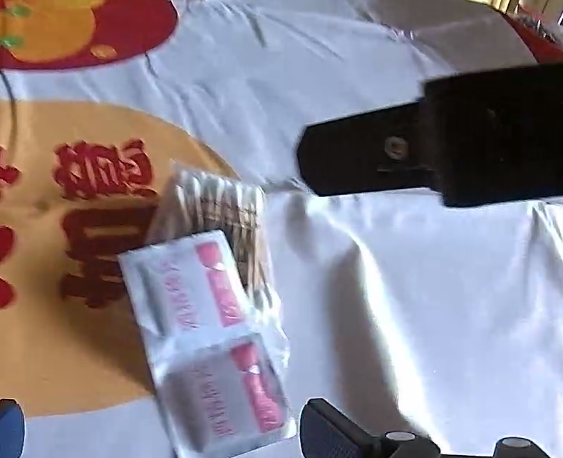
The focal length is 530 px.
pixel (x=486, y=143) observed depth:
3.2 inches
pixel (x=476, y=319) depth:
12.0 inches
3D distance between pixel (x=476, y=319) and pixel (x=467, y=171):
9.7 inches
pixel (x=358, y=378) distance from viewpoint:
9.7 inches
